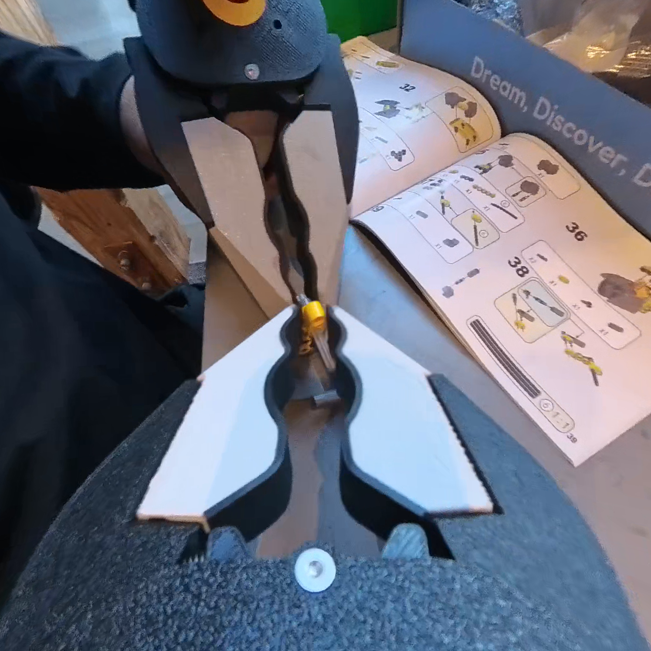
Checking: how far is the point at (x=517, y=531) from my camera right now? The point at (x=517, y=531) appears at a camera distance of 0.059 m.
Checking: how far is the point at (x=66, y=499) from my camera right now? The point at (x=66, y=499) appears at a camera distance of 0.142 m.
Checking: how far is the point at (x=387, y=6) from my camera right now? The point at (x=387, y=6) appears at a camera distance of 0.329 m.
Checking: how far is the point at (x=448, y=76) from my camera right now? The point at (x=448, y=76) appears at a camera distance of 0.270 m.
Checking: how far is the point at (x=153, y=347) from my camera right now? The point at (x=153, y=347) appears at a camera distance of 0.236 m.
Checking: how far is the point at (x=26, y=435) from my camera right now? The point at (x=26, y=435) appears at a camera distance of 0.140 m.
